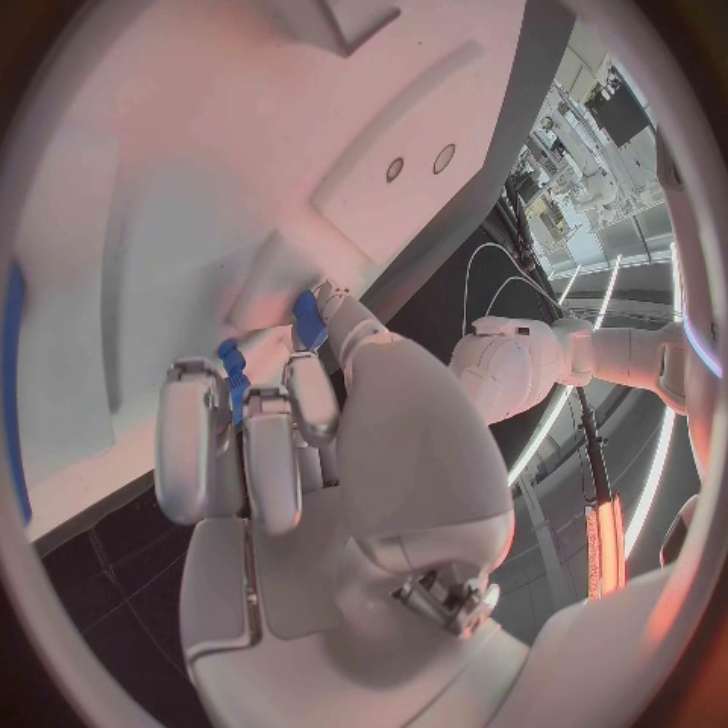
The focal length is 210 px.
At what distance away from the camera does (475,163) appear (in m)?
0.15

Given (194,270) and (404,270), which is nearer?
(194,270)

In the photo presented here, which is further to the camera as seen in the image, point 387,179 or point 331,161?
point 387,179

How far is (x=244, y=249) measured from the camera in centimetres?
7.5

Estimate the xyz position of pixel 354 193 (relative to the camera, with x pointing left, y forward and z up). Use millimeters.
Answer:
(1, 88, 67)

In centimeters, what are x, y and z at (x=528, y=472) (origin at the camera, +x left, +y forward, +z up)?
(-230.8, 201.7, -117.2)

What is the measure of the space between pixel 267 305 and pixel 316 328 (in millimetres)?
31

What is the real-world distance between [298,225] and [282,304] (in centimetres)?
4.5

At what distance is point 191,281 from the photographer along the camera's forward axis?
0.209 feet

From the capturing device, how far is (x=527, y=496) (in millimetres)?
1855

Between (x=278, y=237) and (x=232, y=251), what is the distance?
0.02 meters

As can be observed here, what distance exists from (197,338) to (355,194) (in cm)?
10.1

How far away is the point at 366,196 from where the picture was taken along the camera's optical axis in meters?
0.10

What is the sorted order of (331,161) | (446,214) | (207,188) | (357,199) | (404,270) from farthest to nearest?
(404,270) > (446,214) > (357,199) > (331,161) > (207,188)

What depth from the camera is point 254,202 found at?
0.203ft

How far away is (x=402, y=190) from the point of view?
0.11 m

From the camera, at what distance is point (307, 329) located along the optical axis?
0.403ft
